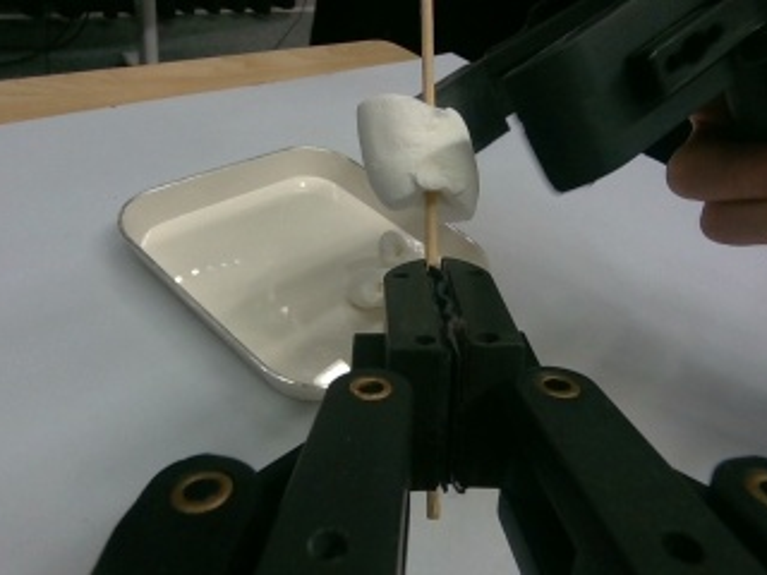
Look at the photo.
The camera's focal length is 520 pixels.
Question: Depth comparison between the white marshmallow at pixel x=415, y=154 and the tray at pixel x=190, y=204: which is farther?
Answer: The tray is the farther one.

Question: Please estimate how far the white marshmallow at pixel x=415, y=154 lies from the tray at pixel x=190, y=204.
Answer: My estimate is 18 centimetres.

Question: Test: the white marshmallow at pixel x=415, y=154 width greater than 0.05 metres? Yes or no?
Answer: No

